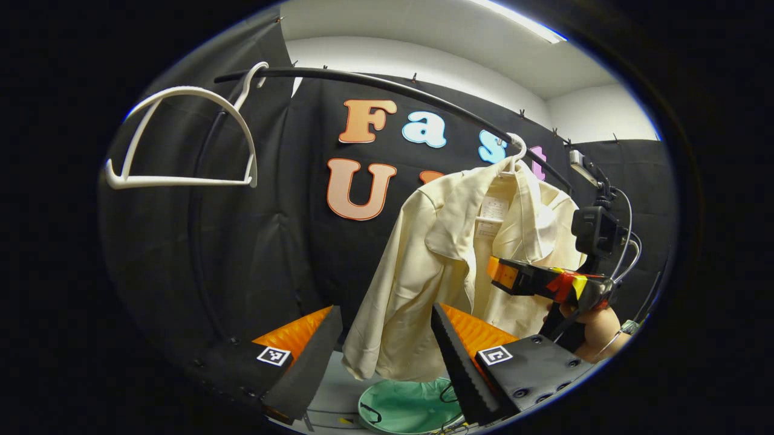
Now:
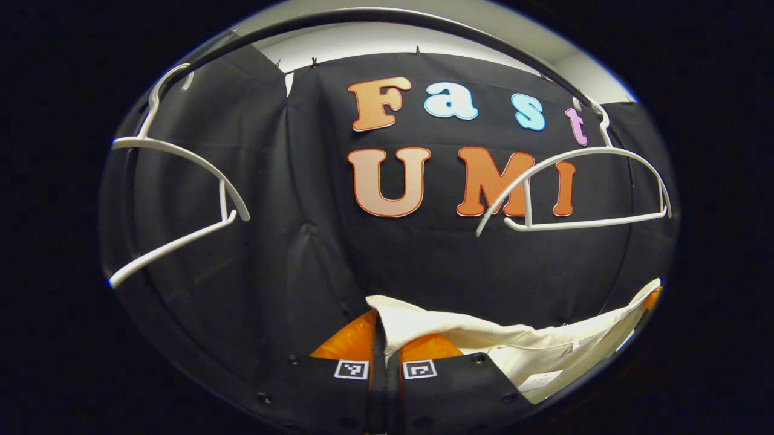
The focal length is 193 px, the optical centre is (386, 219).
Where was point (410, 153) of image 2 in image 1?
[380, 169]
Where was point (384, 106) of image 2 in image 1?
[369, 125]
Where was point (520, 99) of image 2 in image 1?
[487, 135]
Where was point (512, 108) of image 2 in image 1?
[478, 142]
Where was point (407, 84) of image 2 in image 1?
[394, 109]
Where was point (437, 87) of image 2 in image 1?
[418, 115]
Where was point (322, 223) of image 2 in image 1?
[292, 216]
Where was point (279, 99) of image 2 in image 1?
[283, 98]
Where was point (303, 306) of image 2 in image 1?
[262, 286]
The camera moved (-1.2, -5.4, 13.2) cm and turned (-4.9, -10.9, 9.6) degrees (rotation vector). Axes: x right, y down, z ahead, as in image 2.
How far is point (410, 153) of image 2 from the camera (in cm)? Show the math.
In image 1: (380, 169)
Lens distortion: too large to triangulate
Estimated depth ≈ 69.5 cm
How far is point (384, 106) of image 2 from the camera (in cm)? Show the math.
In image 1: (369, 125)
Lens distortion: too large to triangulate
Estimated depth ≈ 66.6 cm
